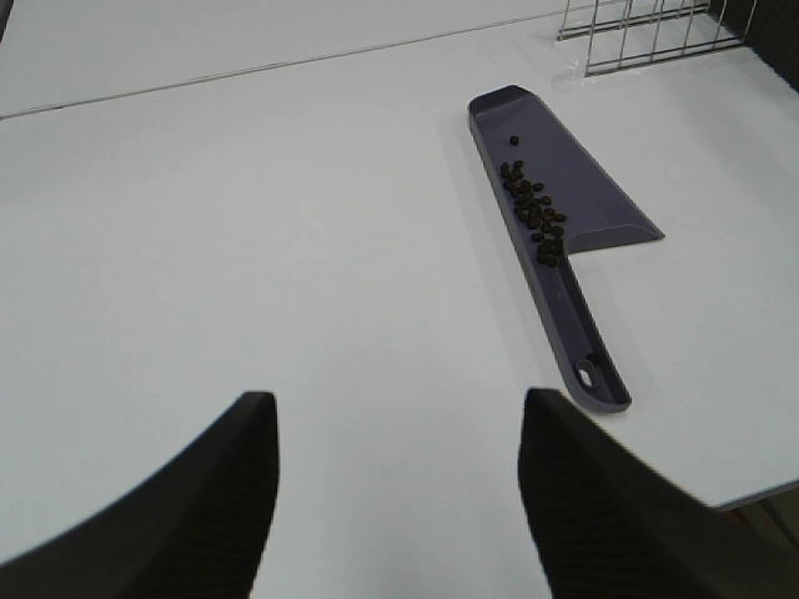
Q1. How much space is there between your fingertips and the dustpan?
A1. about 432 millimeters

